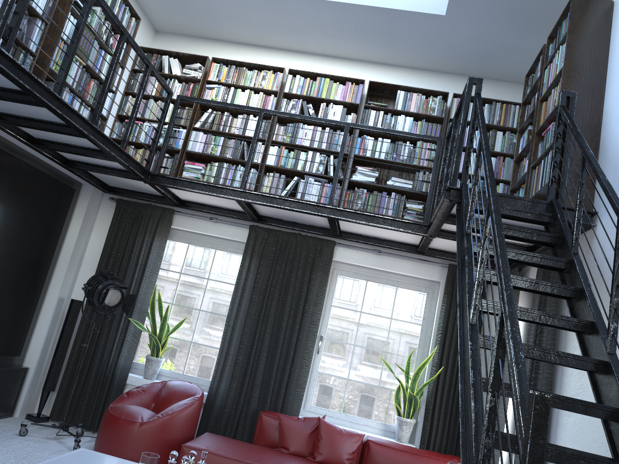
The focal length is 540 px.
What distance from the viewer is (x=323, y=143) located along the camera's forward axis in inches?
223

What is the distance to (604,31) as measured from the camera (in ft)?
12.5

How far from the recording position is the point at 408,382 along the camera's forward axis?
17.2 feet

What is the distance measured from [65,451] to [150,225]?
2303mm

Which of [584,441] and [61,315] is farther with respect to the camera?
[61,315]

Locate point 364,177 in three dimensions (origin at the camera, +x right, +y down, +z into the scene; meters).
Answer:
(0.57, -0.34, 5.54)

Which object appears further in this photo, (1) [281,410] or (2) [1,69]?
(1) [281,410]

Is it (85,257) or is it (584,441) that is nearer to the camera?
(584,441)

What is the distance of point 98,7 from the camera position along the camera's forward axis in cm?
488

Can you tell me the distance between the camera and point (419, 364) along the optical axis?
5376 millimetres

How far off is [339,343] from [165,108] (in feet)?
9.61

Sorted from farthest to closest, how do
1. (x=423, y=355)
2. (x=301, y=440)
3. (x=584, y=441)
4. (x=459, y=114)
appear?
(x=423, y=355) > (x=301, y=440) > (x=459, y=114) > (x=584, y=441)

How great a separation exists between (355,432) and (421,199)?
2381 millimetres

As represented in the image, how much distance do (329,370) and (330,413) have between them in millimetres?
411

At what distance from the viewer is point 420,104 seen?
568 centimetres

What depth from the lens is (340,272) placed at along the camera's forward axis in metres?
5.70

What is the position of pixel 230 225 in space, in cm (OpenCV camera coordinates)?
(-87, 16, 583)

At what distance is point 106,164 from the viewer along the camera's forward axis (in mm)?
5030

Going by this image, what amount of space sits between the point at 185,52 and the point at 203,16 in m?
0.61

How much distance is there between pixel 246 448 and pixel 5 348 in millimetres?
2537

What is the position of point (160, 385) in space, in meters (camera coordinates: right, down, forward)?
(-1.45, 1.70, 5.21)

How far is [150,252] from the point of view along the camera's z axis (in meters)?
5.76

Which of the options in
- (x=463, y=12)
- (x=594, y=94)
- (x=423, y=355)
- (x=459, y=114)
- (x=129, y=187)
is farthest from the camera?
(x=129, y=187)
